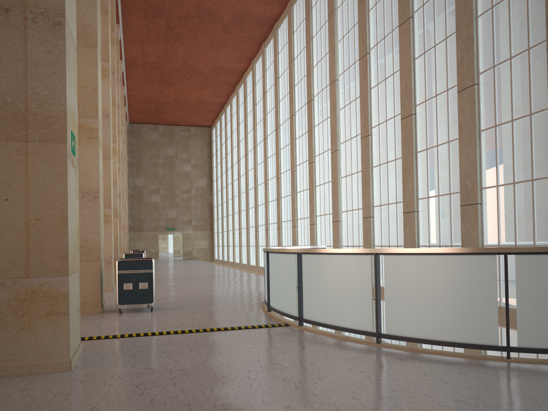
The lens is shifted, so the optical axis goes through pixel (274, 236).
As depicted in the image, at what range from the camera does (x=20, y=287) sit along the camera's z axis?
714cm

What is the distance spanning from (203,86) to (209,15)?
47.8ft

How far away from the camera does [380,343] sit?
28.6 feet

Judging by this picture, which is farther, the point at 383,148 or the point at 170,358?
the point at 383,148

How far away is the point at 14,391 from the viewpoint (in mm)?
6294

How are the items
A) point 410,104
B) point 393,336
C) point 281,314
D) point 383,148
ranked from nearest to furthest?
point 393,336
point 281,314
point 410,104
point 383,148

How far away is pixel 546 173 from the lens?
38.3 feet

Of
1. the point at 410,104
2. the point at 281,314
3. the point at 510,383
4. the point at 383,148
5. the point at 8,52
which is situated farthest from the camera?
the point at 383,148

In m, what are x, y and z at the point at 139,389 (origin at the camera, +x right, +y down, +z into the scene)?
(-1.78, 2.03, 6.28)

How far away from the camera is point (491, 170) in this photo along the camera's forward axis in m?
13.5

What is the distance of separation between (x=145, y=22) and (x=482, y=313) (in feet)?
106

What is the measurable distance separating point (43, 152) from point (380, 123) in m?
14.9

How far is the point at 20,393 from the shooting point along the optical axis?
620 cm

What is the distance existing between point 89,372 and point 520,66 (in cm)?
1247

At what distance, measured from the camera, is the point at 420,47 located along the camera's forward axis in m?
16.7

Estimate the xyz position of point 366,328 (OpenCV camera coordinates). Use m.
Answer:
(1.74, 1.74, 8.94)

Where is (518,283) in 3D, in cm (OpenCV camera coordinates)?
(381, 73, 738)

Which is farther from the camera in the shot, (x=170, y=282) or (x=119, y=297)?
(x=170, y=282)

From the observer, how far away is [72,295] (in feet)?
25.2

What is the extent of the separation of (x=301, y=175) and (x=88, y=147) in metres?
17.0

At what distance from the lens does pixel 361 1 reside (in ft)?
67.8

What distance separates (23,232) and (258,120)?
32934mm

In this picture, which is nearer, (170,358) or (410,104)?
(170,358)
